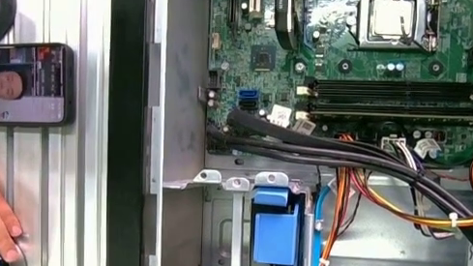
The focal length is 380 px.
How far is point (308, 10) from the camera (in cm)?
32.9
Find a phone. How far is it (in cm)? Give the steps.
Location: (15, 84)
Opposite edges: (16, 44), (16, 125)
Span in pixels = 125 - 44 = 81 px
Actual span ~ 7.8 cm
Distance from the camera = focal length * actual span / span in pixels = 380 * 7.8 / 81 = 36.6 cm
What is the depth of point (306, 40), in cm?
32.8
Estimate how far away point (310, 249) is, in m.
0.210
